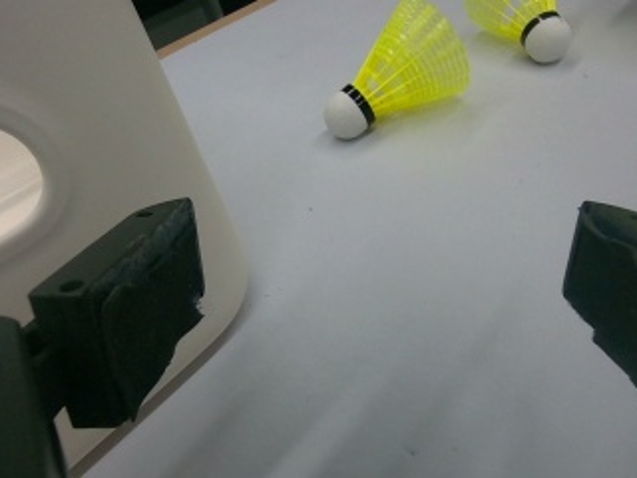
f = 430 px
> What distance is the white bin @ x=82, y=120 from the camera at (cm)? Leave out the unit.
11.0
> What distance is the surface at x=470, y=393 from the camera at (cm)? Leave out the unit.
13.1
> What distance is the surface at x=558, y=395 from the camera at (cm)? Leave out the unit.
12.4
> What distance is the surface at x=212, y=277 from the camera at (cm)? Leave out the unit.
15.1
